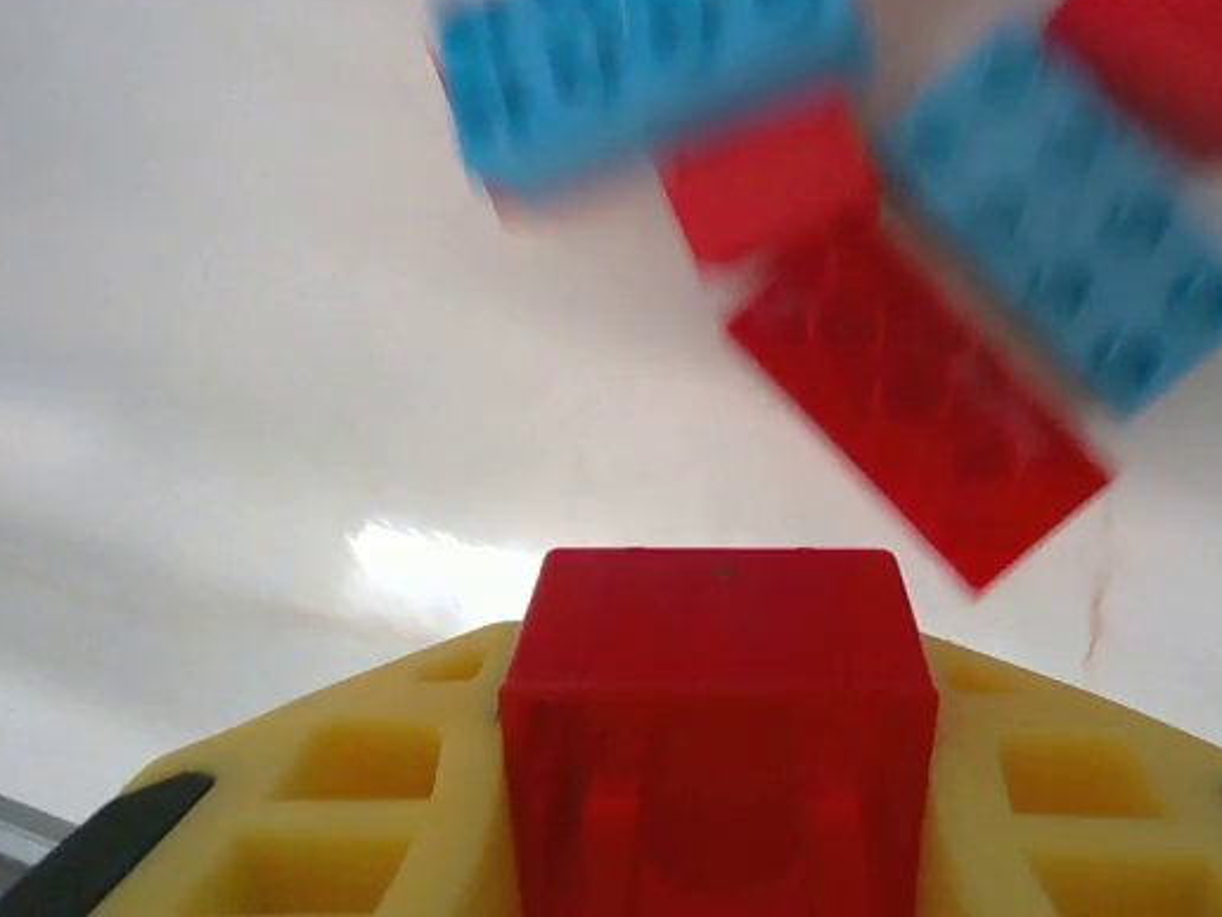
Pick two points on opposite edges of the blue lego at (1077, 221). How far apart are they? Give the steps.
Actual size ≈ 6.2 cm
Opposite edges: (941, 80), (1206, 355)
Apparent size = √((1206 - 941)² + (355 - 80)²) = 382 px
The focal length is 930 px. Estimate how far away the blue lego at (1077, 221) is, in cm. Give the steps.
Depth = focal length × actual size / apparent size = 930 × 6.2 / 382 = 15.1 cm
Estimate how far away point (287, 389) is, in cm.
19.7
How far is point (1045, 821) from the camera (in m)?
0.059
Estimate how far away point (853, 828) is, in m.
0.066
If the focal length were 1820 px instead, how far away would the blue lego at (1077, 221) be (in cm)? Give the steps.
Depth = focal length × actual size / apparent size = 1820 × 6.2 / 382 = 29.5 cm
